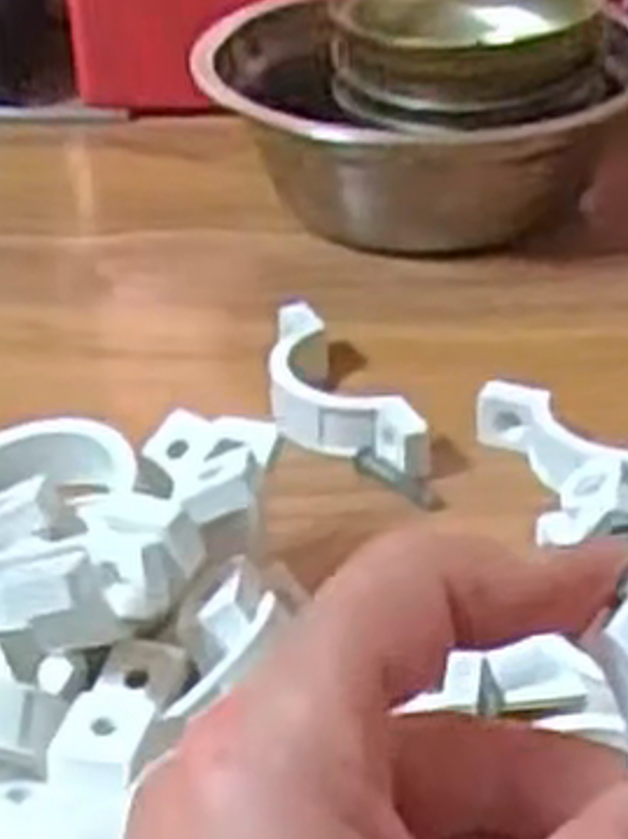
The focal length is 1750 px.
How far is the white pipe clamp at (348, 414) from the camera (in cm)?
52.6
